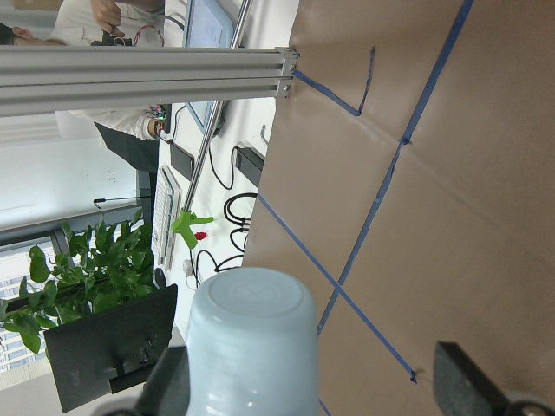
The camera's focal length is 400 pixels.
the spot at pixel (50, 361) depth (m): 0.950
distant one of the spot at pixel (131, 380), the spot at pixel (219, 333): spot at pixel (131, 380)
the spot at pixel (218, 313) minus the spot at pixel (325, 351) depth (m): -0.495
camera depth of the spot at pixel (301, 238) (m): 0.653
